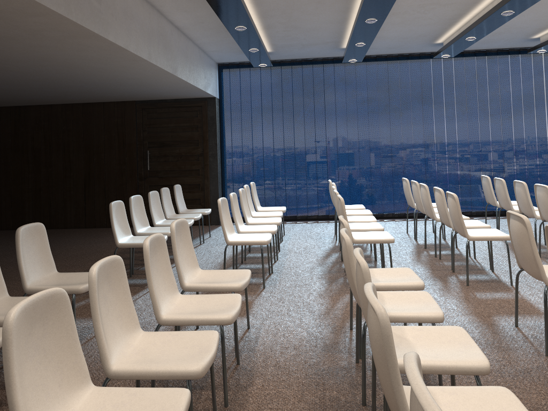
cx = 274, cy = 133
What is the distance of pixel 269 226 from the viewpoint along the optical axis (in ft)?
18.8

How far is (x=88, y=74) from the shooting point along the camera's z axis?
6.08m

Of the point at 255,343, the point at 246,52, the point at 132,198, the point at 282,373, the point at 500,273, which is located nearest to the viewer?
the point at 282,373

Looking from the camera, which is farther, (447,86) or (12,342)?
(447,86)

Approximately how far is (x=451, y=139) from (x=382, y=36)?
269cm

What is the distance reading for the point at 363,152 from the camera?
8995mm

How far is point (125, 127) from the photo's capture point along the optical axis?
9153 mm

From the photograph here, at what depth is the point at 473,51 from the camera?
8.90 m

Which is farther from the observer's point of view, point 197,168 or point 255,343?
point 197,168

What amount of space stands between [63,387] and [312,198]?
745 centimetres

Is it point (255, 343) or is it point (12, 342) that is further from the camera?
point (255, 343)

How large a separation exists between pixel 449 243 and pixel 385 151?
2670 millimetres

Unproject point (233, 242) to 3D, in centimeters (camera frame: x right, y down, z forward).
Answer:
(-42, 113, 485)

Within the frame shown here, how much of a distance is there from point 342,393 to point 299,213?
20.9 feet

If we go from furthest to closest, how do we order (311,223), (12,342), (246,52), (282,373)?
1. (311,223)
2. (246,52)
3. (282,373)
4. (12,342)

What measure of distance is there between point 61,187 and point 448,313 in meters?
7.77

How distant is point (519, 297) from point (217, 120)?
20.1 ft

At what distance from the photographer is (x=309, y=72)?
914cm

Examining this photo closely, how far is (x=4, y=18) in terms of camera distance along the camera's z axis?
3548 mm

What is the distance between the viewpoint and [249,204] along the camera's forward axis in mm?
6969

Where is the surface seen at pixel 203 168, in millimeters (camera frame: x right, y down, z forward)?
(-1366, 689, 9035)

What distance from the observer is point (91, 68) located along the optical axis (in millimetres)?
5682

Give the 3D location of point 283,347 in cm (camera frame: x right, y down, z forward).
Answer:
(7, 152, 332)
